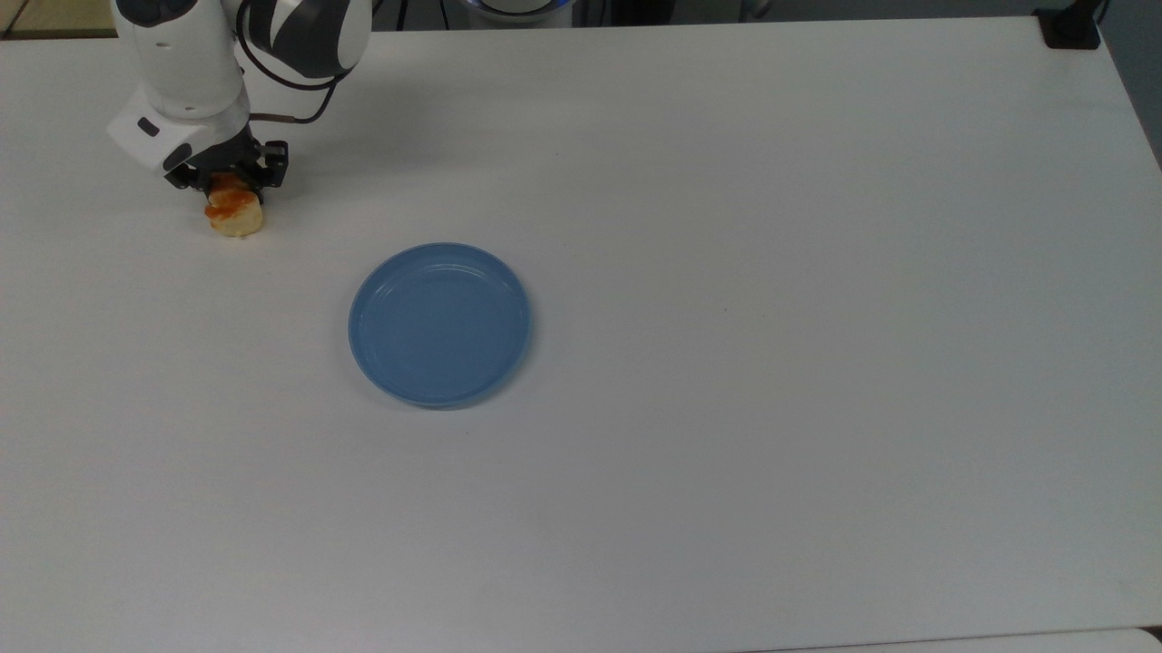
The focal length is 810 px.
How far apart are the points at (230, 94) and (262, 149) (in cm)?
13.8
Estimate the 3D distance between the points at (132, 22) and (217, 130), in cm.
14.1
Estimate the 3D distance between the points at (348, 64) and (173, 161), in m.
0.189
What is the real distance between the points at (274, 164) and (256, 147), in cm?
2.6
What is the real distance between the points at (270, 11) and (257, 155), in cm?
20.8
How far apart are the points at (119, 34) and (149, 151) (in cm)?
11.7
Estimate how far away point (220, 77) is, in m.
0.711
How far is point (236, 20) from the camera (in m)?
0.715
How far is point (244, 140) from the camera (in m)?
0.827
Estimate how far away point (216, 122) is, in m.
0.756
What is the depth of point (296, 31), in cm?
70.3
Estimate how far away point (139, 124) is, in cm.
74.6
